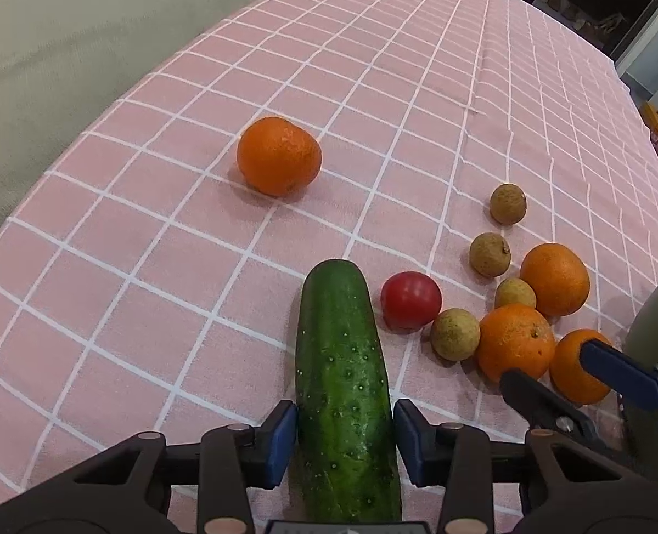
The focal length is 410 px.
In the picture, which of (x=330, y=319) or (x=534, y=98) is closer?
(x=330, y=319)

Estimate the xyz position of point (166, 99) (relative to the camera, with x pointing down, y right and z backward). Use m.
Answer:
(-0.121, -0.115, -0.256)

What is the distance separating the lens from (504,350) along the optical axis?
0.591 ft

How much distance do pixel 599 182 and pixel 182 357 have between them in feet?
1.33

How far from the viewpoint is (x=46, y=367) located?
15.1 centimetres

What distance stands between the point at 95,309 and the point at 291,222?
112 millimetres

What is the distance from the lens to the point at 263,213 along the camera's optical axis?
0.22 m

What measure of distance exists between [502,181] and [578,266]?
10.4 centimetres

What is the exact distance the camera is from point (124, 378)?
159 mm

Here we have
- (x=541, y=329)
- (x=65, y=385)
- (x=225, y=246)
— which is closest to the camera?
(x=65, y=385)

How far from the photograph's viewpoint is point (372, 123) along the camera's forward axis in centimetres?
28.7

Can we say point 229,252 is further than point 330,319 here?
Yes

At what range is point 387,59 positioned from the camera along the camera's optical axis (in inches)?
13.74

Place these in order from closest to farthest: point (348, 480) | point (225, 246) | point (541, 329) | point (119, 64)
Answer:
point (348, 480)
point (541, 329)
point (225, 246)
point (119, 64)

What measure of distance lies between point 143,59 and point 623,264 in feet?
1.47

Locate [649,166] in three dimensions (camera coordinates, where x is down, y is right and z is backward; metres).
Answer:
(-0.158, 0.446, -0.435)

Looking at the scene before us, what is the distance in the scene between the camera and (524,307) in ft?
0.63

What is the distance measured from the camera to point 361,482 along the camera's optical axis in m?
0.12

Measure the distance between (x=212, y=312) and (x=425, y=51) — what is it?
0.36m

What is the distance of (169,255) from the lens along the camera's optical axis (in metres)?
0.20

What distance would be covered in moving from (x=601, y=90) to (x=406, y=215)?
57.4cm

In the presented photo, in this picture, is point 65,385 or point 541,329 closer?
point 65,385

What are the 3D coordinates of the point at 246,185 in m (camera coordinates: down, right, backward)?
(-0.047, -0.048, -0.229)
